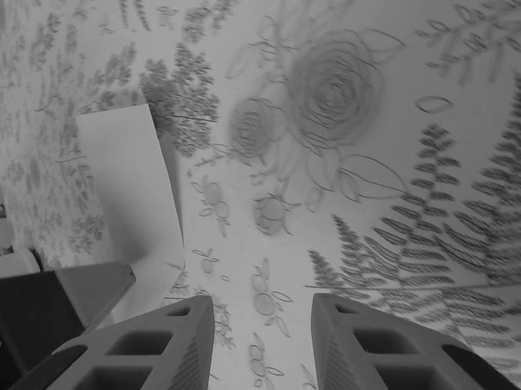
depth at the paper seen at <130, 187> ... 20.6 centimeters
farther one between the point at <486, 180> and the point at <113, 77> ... the point at <113, 77>
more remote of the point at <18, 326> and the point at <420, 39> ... the point at <18, 326>
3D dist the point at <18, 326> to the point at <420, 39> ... 21.3 centimeters
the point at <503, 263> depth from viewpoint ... 8.8 centimeters
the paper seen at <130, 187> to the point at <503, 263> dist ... 19.3 centimeters
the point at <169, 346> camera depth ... 6.5 centimeters
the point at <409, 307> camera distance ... 10.7 centimeters
